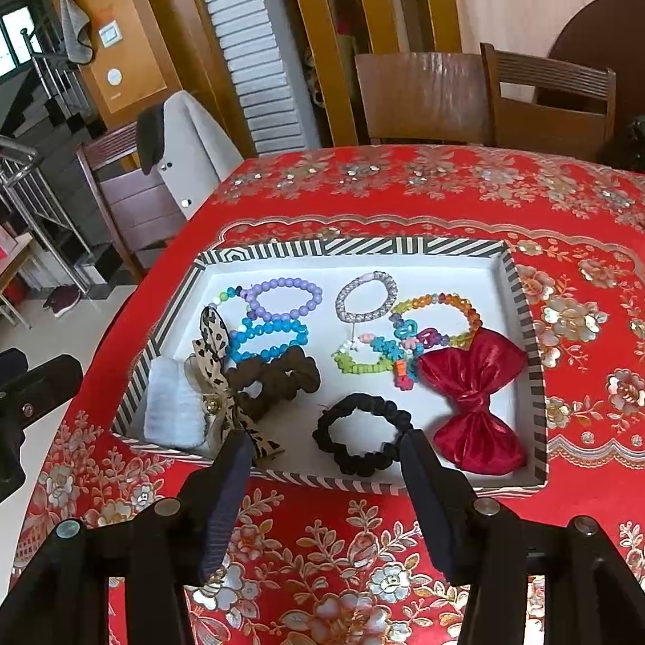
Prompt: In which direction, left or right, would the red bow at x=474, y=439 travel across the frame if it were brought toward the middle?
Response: left

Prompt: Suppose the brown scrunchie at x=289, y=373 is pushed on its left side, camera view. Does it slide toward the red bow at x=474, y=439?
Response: yes

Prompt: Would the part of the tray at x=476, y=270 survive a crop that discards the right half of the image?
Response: no

